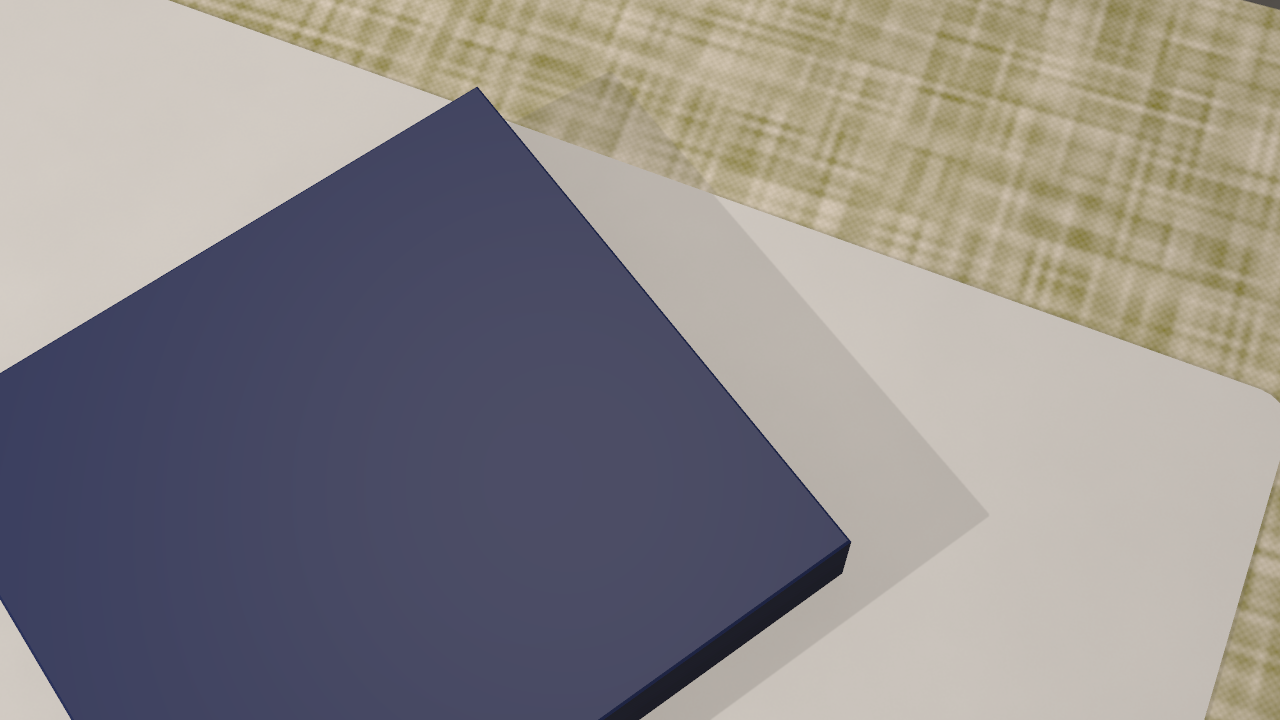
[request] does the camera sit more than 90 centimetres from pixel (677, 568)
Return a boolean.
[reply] false
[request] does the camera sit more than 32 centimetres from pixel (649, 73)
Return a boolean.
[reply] true
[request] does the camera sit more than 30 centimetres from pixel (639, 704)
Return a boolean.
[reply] true
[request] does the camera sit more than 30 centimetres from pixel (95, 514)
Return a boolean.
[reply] true
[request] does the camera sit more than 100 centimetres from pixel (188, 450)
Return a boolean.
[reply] false
